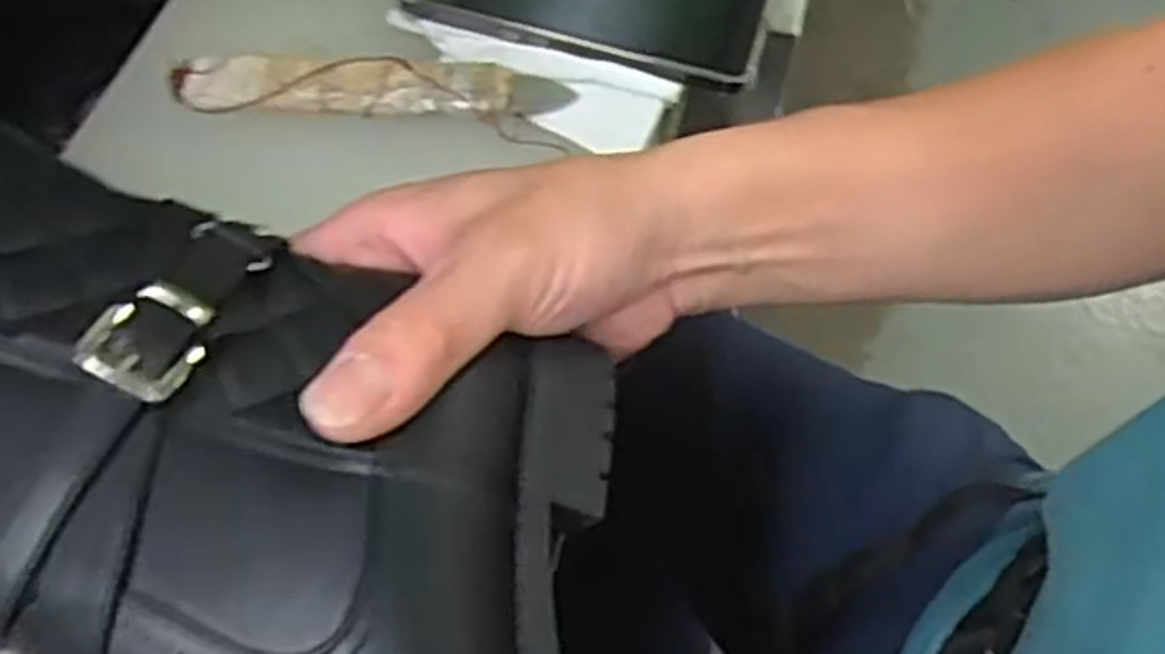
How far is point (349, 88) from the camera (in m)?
0.44
